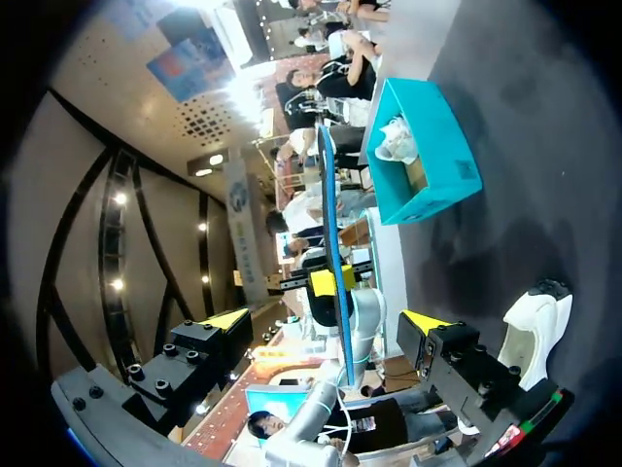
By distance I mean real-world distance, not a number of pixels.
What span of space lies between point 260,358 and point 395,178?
537.8 cm

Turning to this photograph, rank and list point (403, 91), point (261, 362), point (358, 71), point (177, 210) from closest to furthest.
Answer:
point (403, 91), point (358, 71), point (261, 362), point (177, 210)

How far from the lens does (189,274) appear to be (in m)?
4.931

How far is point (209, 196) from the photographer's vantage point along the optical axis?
625.8cm

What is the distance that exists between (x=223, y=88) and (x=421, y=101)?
573.6 cm

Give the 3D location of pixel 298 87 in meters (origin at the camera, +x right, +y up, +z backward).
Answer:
(-0.236, 1.377, -1.469)

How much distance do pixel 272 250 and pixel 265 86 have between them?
206.46 inches

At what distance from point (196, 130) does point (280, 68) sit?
299.9 cm

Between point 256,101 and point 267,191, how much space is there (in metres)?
3.226

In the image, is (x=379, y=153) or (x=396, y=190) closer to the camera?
(x=379, y=153)

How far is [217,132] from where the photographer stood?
4.957 metres

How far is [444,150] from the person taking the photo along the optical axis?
1.058 feet

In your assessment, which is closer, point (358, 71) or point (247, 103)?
point (358, 71)

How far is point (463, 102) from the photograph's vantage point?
28.9 cm

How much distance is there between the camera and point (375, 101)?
0.913 m

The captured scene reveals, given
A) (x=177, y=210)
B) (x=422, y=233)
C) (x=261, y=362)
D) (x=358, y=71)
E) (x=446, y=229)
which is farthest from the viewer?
(x=177, y=210)

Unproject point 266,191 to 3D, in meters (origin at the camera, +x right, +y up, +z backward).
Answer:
(-2.069, 1.711, -6.944)

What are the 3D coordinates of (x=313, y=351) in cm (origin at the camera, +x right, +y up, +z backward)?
(-8.2, -79.8, -129.8)

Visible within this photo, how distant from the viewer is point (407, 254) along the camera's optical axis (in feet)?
2.712

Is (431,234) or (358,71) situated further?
(358,71)

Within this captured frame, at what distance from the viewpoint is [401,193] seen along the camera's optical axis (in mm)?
687

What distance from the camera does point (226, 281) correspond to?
670.6cm

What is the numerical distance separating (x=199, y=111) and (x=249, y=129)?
1.735m
